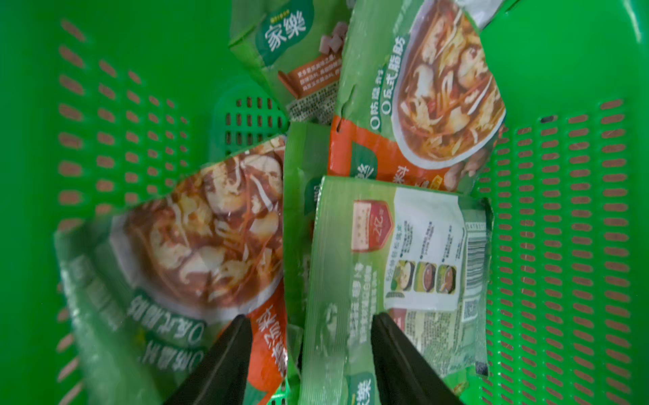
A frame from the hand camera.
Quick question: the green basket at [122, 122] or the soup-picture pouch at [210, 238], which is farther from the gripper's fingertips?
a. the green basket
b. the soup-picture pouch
a. the green basket

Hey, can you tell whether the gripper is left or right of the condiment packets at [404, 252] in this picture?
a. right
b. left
b. left

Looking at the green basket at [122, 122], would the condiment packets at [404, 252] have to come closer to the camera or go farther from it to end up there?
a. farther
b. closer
b. closer

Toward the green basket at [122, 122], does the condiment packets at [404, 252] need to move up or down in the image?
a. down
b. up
b. up

